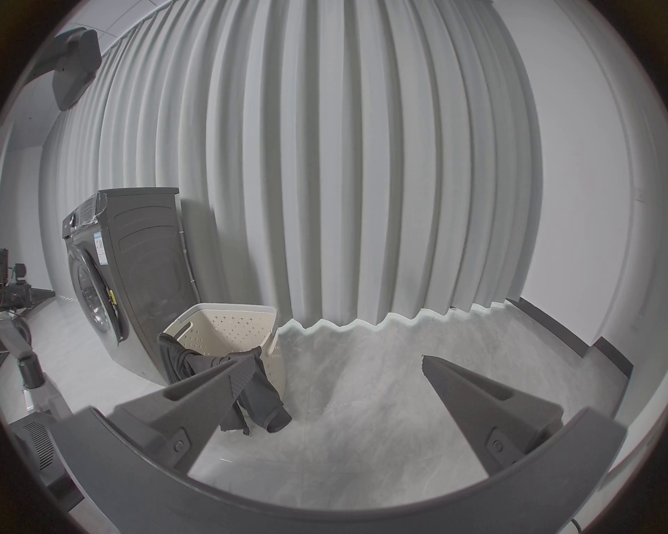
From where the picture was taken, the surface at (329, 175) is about 31.9 inches away.
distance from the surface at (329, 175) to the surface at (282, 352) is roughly 36.1 inches
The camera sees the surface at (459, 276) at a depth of 40.2 inches.
